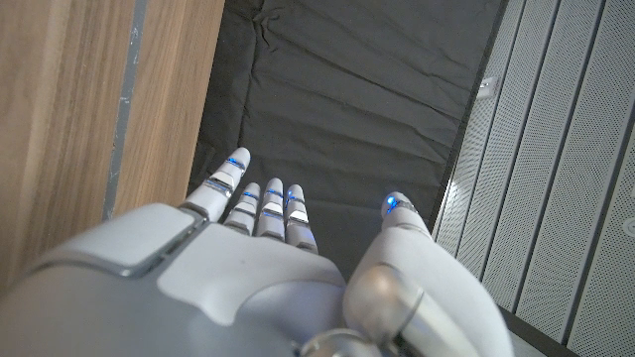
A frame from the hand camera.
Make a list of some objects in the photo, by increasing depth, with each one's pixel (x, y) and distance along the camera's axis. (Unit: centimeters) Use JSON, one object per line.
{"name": "brown wooden panel", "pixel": [179, 42], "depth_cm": 30.7}
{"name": "black fabric sheet", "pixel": [352, 103], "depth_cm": 68.0}
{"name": "perforated metal panel", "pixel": [561, 74], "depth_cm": 116.5}
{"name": "perforated metal panel", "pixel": [525, 63], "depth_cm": 134.4}
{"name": "perforated metal panel", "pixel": [450, 227], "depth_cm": 157.3}

